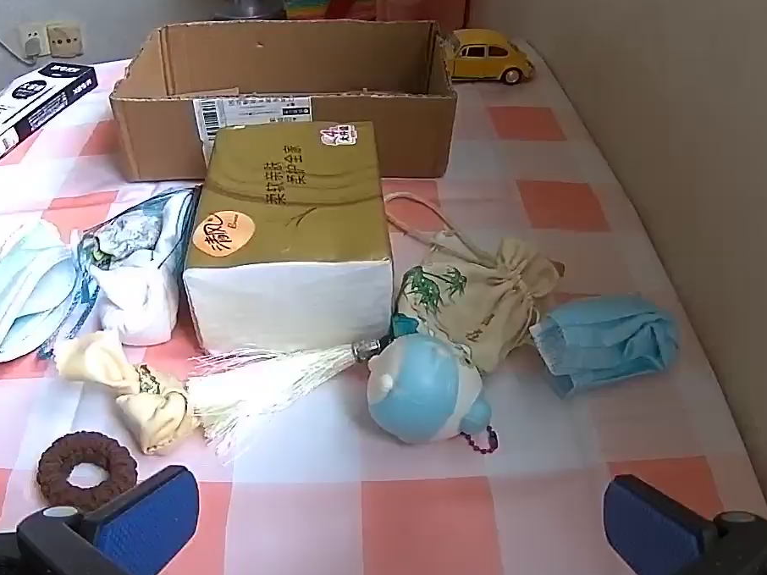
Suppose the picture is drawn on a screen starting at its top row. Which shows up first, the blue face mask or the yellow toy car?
The yellow toy car
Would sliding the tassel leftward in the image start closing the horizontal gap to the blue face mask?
Yes
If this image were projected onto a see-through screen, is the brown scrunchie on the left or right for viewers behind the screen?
Right
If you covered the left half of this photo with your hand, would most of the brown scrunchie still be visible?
No
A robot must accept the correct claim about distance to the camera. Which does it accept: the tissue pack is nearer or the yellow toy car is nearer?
The tissue pack is nearer
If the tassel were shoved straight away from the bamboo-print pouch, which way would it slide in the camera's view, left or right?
Left
